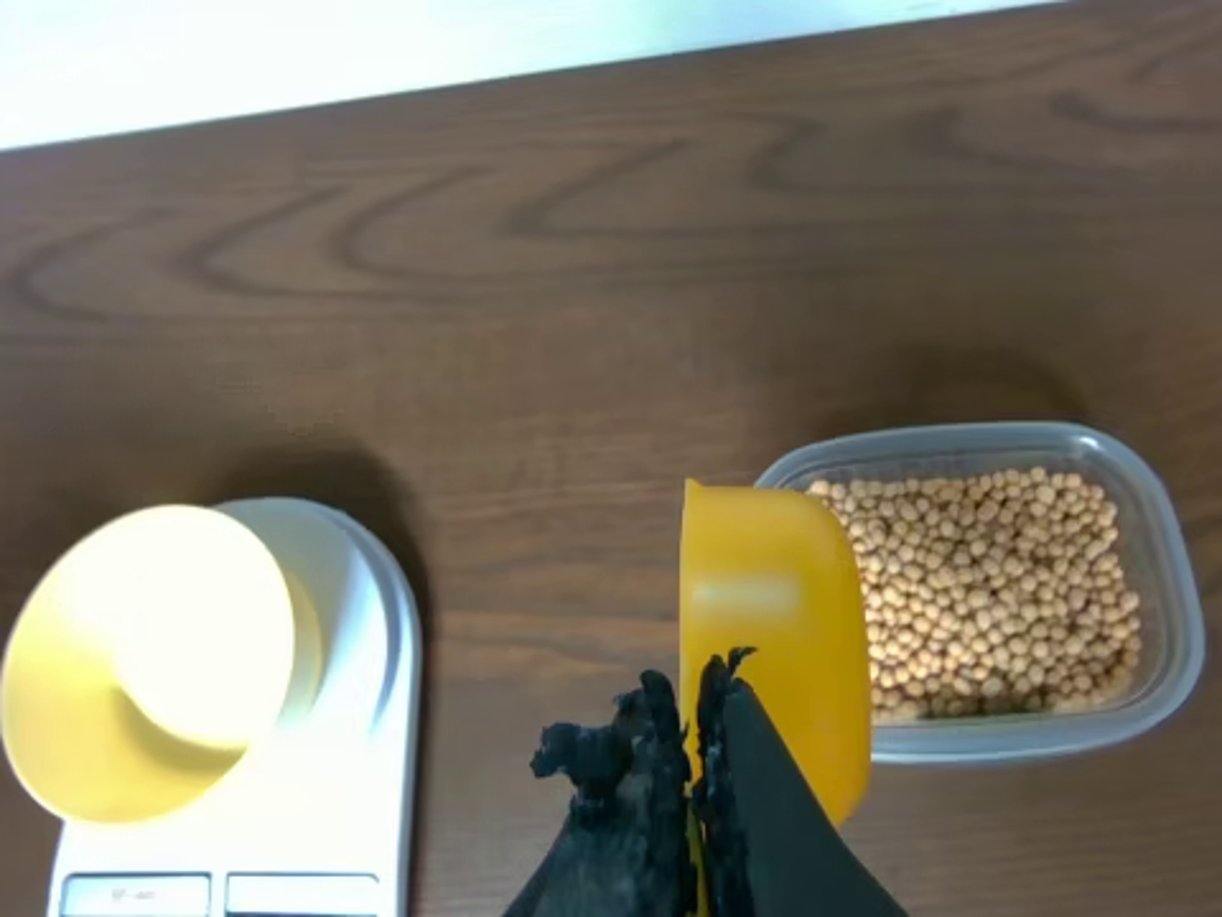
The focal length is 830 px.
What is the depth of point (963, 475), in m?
0.33
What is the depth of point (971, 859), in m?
0.33
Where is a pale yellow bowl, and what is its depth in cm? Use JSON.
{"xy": [154, 640], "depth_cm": 35.8}
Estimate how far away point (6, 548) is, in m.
0.43
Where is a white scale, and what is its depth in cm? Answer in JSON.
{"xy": [291, 841], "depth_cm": 34.3}
